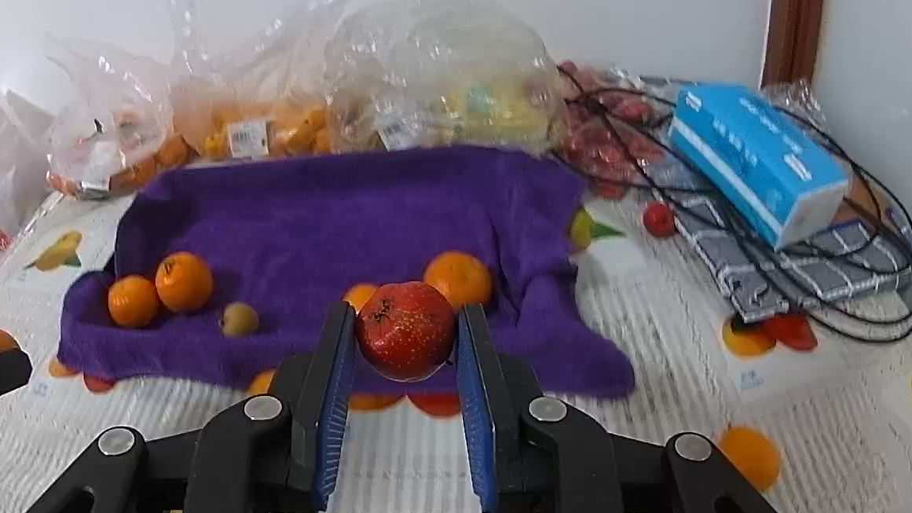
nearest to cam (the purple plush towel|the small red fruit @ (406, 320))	The small red fruit
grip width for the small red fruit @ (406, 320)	2.3 cm
